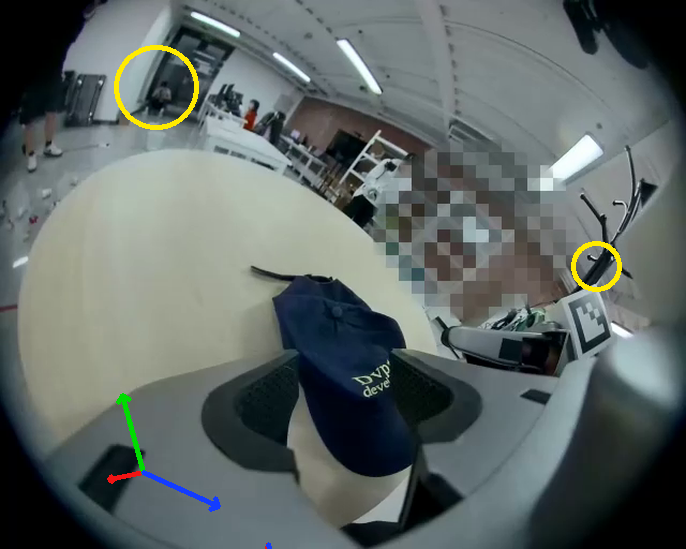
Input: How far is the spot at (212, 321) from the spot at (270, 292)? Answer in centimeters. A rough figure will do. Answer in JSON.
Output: {"value_cm": 9}
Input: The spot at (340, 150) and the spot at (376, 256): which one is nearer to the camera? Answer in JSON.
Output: {"value": "spot at (376, 256)"}
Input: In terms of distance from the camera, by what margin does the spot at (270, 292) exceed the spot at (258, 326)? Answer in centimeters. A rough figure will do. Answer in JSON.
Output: {"value_cm": 5}
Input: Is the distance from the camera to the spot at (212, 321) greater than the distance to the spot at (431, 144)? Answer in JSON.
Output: {"value": false}
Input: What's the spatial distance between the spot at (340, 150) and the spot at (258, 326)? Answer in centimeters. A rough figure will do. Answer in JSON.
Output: {"value_cm": 428}
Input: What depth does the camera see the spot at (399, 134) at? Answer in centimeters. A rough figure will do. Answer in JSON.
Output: {"value_cm": 291}
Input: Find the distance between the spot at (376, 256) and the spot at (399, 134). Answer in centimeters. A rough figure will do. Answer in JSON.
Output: {"value_cm": 395}
